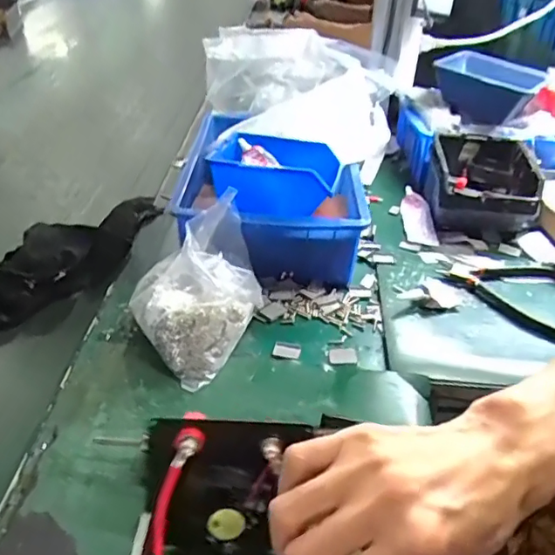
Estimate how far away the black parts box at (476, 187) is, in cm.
70.4
